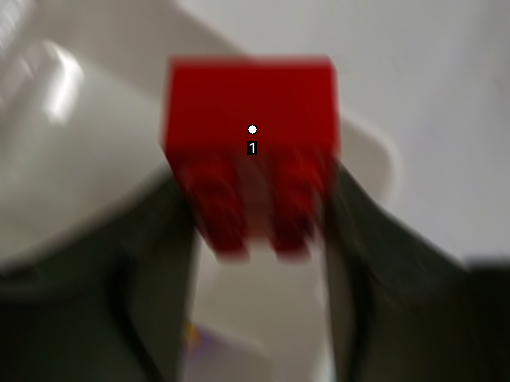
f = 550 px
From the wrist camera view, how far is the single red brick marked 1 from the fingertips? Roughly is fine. about 5 centimetres
